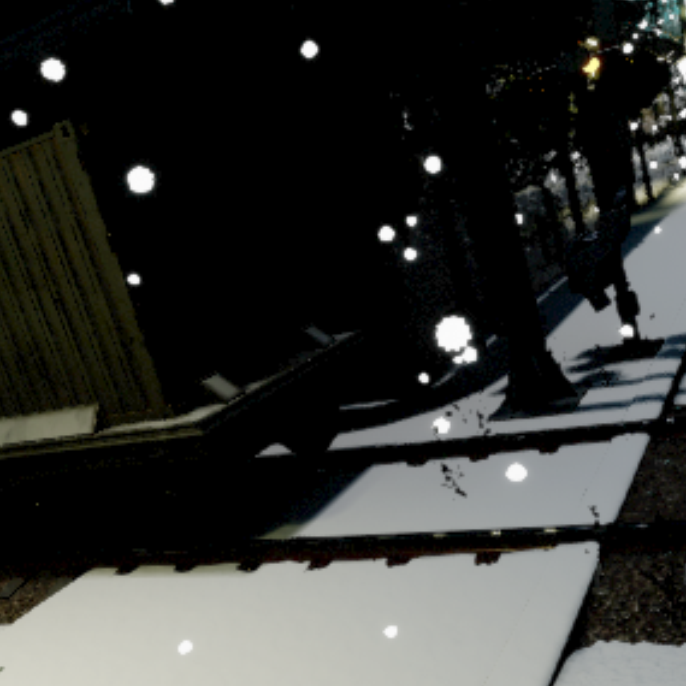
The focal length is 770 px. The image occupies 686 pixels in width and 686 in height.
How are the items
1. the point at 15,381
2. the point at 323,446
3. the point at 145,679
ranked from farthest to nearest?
the point at 323,446, the point at 15,381, the point at 145,679

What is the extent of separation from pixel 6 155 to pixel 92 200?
1.05 meters

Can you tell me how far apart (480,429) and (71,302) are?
4.54 m

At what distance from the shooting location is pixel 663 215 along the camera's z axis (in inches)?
945

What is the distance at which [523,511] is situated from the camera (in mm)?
6468

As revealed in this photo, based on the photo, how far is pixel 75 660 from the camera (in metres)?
6.37

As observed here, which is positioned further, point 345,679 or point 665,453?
point 665,453

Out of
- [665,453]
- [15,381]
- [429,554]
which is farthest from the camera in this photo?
[15,381]

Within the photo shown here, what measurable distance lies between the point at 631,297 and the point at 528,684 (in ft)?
22.4

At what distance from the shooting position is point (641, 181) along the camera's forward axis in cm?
2870

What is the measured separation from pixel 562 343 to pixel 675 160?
2958 cm

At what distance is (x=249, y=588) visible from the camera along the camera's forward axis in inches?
262

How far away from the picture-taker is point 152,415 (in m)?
7.31

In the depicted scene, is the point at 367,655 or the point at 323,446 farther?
the point at 323,446

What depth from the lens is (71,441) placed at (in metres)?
7.65

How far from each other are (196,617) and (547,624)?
307cm

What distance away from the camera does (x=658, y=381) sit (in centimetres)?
854

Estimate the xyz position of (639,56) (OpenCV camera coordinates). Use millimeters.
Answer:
(3507, -3357, 8793)

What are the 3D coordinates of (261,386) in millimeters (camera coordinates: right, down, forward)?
(-738, 428, 7476)

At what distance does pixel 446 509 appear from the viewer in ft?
23.0

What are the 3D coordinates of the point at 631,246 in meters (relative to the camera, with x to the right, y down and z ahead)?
(7.58, -2.48, 19.38)

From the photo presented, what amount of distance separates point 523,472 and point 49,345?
4626 mm
